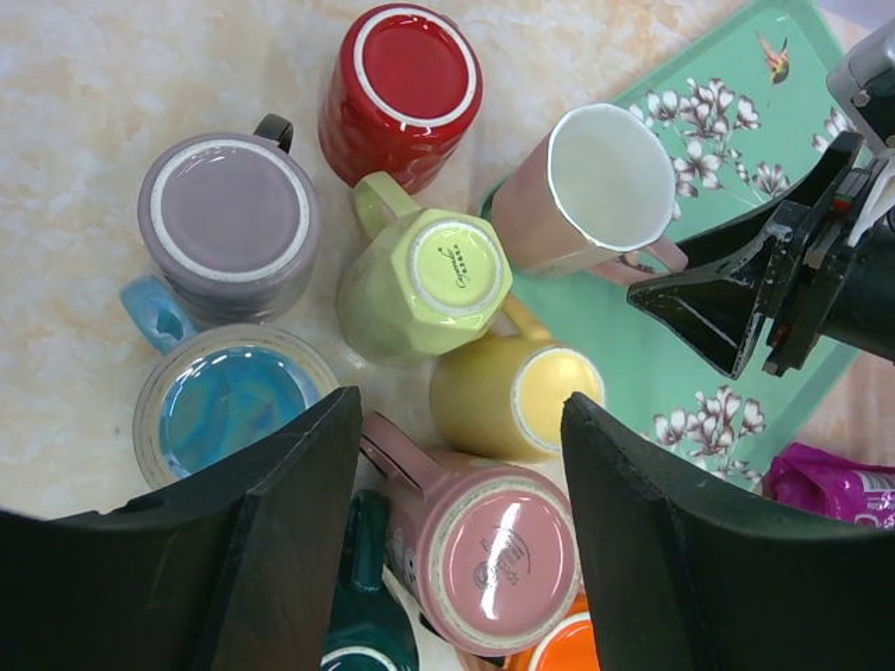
> Side offset from my fingertips to the pale green mug seen at (427, 287)? In millimeters, please. Count left as positive.
15
> Distance of the mint-green tray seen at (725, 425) from the lens? In millimeters, please.
441
> Straight-line distance, gripper fingertips to the pink mug seen at (483, 551)? In millimeters, please.
127
> The mint-green tray on the left side of the tool? Yes or no?
no
